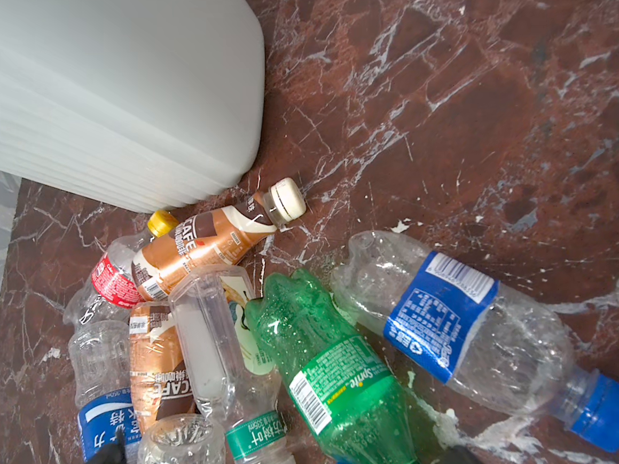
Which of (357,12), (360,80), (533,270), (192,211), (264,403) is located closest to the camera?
(533,270)

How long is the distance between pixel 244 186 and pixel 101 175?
12.9 cm

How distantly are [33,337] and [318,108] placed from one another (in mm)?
511

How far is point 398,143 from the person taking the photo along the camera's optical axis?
0.295m

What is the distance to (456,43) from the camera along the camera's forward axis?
0.964ft

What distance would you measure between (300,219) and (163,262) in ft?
0.407

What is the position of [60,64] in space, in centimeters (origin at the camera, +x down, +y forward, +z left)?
(-8.6, 19.3, 13.8)

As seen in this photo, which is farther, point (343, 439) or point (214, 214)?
point (214, 214)

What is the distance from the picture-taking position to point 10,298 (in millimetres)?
562

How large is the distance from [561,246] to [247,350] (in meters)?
0.208

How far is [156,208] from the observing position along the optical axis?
0.376 metres

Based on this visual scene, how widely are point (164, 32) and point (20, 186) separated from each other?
68.2 centimetres

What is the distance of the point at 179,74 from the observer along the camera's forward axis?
26.2cm

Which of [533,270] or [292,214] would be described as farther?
[292,214]

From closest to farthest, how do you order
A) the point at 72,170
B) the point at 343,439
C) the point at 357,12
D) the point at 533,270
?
the point at 343,439 < the point at 533,270 < the point at 72,170 < the point at 357,12

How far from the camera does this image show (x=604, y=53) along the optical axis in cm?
24.5

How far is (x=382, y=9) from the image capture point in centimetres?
33.7

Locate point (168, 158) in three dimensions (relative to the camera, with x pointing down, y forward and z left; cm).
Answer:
(-5.4, 28.5, 11.4)

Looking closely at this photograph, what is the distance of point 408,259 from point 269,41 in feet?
0.957

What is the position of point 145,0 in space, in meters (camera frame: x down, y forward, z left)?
(-0.141, 0.237, 0.109)

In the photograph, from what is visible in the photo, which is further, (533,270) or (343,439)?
(533,270)

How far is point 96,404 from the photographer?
300mm

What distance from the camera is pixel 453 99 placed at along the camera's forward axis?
0.283m
